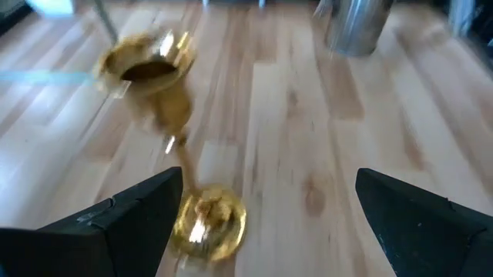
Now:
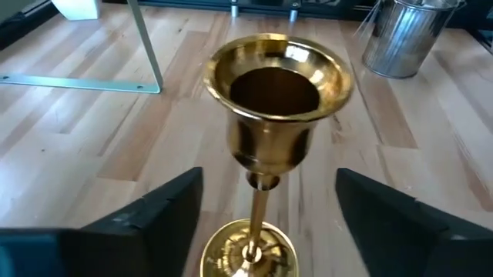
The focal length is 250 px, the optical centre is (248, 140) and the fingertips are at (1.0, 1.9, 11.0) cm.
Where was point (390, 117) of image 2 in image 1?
[343, 92]
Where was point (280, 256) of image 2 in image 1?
[226, 213]
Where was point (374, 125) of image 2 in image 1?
[327, 101]
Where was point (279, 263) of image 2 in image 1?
[225, 220]
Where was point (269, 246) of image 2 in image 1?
[216, 204]
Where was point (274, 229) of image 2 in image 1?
[227, 191]
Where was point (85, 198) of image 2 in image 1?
[67, 179]
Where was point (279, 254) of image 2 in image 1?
[225, 211]
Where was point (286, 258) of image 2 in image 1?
[232, 214]
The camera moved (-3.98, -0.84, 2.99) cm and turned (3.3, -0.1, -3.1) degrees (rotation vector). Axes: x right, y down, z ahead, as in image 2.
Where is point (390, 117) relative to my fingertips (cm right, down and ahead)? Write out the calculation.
In image 1: (343, 92)
Lens distortion: small
With the camera's turn undone = (343, 92) rotated by (-3.3, 0.1, 3.1) degrees = (345, 112)
Parallax in x = 345 - 390 = -45 px
Pixels from centre = 345 - 248 = 97 px
Depth = (focal length · move right - pixels from centre · move ahead) / parallax = (250 · (-3.98) - 97 · 2.99) / (-45) = (-995 - 290.03) / (-45) = -1285.03 / (-45) = 28.6 cm
Right of the camera ≈ 16.4 cm
Down from the camera ≈ -2.7 cm
Offset = (right, down, depth) - fingertips = (16.4, -2.7, 28.6) - (1.0, 1.9, 11.0) = (15.4, -4.6, 17.6) cm
Would the fingertips close on that exact spot? no
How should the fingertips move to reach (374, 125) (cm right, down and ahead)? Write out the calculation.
In image 1: (327, 101)
Lens distortion: small
With the camera's turn undone = (327, 101) rotated by (-3.3, 0.1, 3.1) degrees = (329, 120)
Parallax in x = 329 - 374 = -45 px
Pixels from centre = 329 - 248 = 81 px
Depth = (focal length · move right - pixels from centre · move ahead) / parallax = (250 · (-3.98) - 81 · 2.99) / (-45) = (-995 - 242.19) / (-45) = -1237.19 / (-45) = 27.5 cm
Right of the camera ≈ 14.0 cm
Down from the camera ≈ -1.7 cm
Offset = (right, down, depth) - fingertips = (14.0, -1.7, 27.5) - (1.0, 1.9, 11.0) = (13.0, -3.6, 16.5) cm
Would the fingertips close on that exact spot? no
